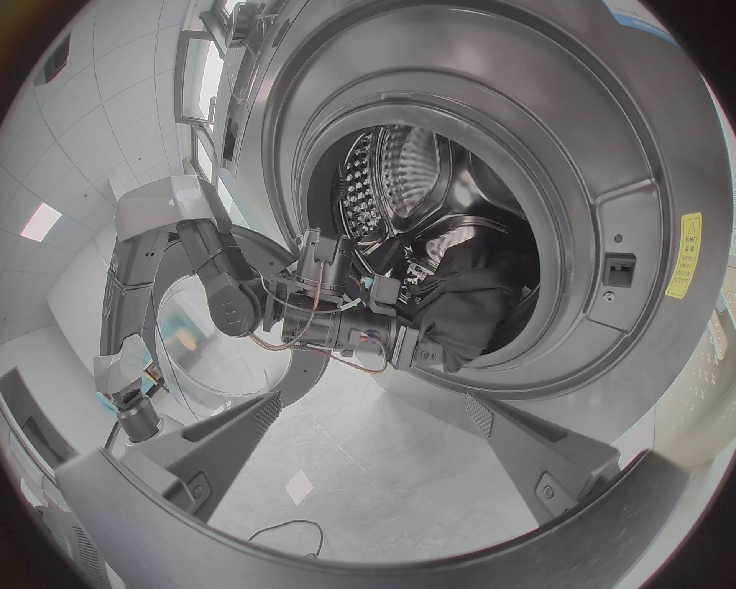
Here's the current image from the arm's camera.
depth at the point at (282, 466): 51 centimeters
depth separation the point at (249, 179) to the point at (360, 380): 44 centimeters
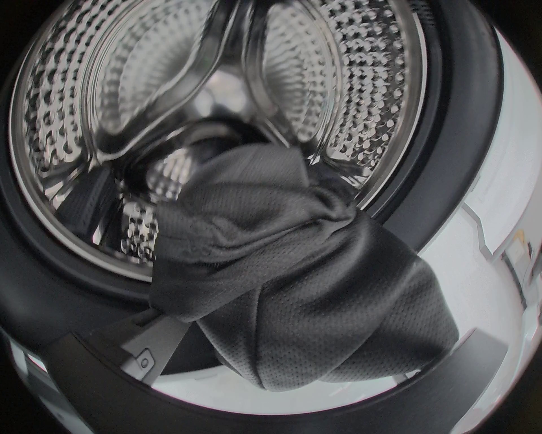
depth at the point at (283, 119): 25 centimeters
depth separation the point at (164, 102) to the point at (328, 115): 14 centimeters
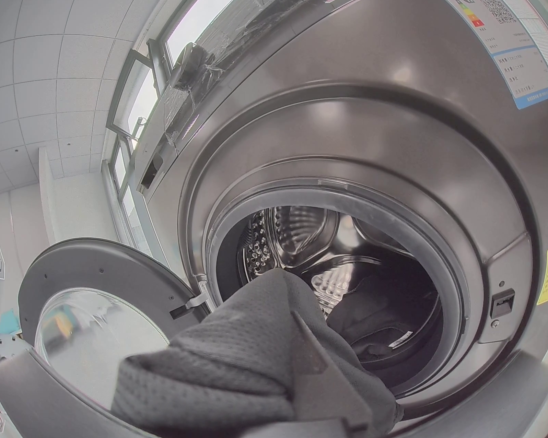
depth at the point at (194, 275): 30 centimeters
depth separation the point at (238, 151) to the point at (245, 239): 10 centimeters
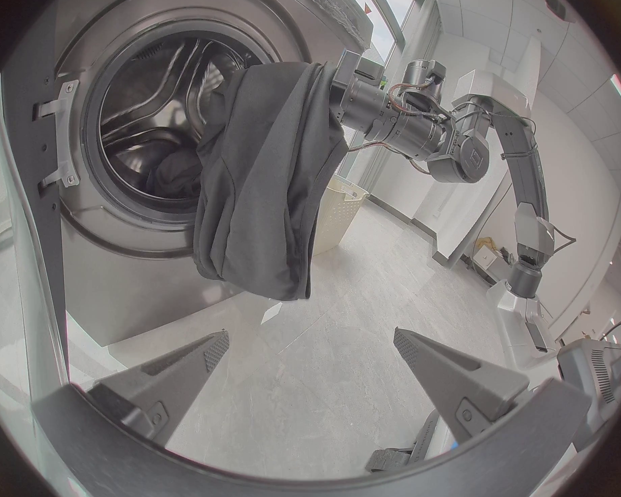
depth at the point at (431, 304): 90 centimeters
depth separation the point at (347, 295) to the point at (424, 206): 151 centimeters
